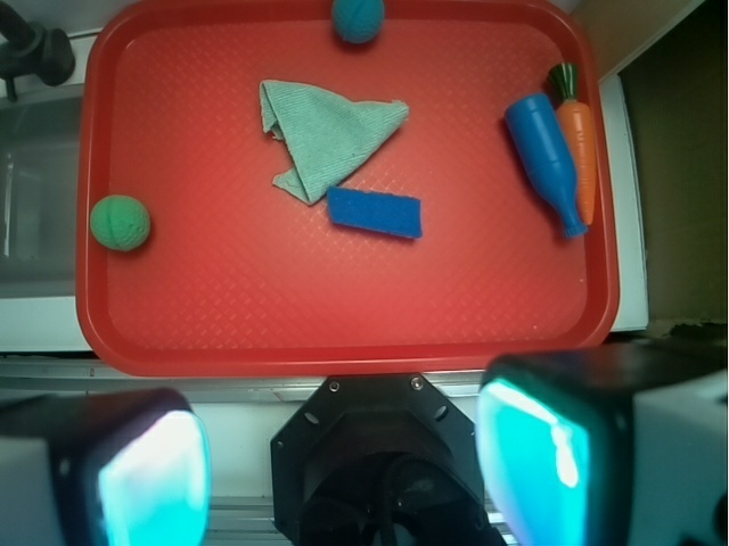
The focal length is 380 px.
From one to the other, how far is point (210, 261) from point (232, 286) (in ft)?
0.09

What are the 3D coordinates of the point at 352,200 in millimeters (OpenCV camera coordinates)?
(5, -60, 290)

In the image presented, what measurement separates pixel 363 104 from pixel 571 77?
0.17 m

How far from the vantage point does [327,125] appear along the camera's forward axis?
295 millimetres

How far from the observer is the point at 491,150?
0.30 m

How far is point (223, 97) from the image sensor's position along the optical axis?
30.2 cm

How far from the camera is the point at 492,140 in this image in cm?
30.3

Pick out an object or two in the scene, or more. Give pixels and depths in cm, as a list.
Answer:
- orange carrot (580, 141): 28.4 cm
- green ball (120, 222): 26.5 cm

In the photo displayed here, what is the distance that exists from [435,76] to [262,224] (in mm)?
188

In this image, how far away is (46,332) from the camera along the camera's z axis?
0.29m

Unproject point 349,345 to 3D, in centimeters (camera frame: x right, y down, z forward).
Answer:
(0.2, 5.2, 29.1)

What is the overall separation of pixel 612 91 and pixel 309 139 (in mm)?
273

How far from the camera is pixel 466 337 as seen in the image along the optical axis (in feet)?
0.96

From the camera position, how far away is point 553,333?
0.961 ft

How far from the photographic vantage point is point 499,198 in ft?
0.98
